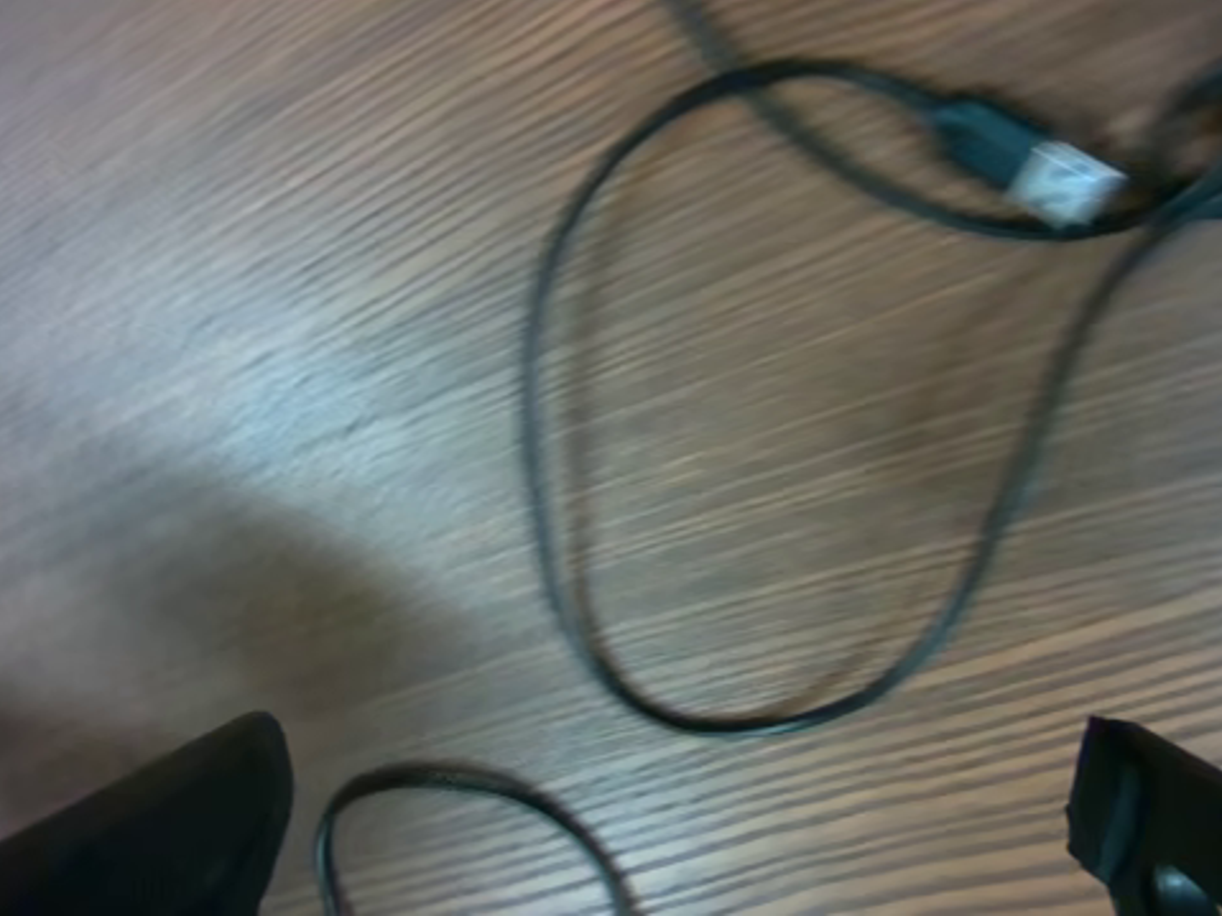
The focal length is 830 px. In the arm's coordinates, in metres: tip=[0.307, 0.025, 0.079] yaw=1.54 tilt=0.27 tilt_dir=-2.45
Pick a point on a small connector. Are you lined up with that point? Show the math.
Small connector: pixel (1062, 184)
Where the gripper would land: (771, 524)
Gap right in the picture ≈ 0.051 m
Gap up in the picture ≈ 0.070 m
Picture right, in the arm's axes = (cos(yaw), sin(yaw)) = (cos(1.54), sin(1.54)) = (0.031, 1.000)
Picture up, in the arm's axes = (-sin(yaw), cos(yaw)) = (-1.000, 0.031)
Move = gap right · picture right + gap up · picture up = 0.051 · (0.031, 1.000) + 0.070 · (-1.000, 0.031) = (-0.068, 0.053) m
Goal = tip + move = (0.307, 0.025) + (-0.068, 0.053) = (0.239, 0.078) m
Length of the move = √((-0.068)² + 0.053²) = 0.086 m
Lined up (within 0.02 m)? 0.086 ≥ 0.02, so no
